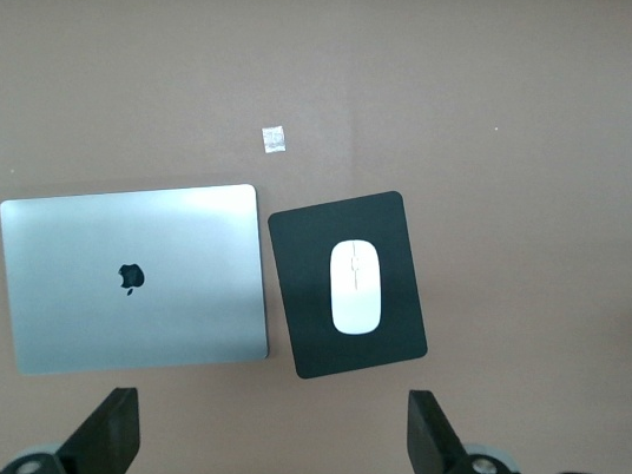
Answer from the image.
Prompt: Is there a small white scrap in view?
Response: Yes.

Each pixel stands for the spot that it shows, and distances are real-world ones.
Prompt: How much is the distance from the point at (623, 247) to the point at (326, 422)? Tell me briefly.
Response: 42.4 cm

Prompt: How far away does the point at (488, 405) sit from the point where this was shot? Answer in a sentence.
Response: It's 57.7 cm away.

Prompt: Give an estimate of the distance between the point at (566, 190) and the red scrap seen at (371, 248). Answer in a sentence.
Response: The camera can't see the red scrap from here.

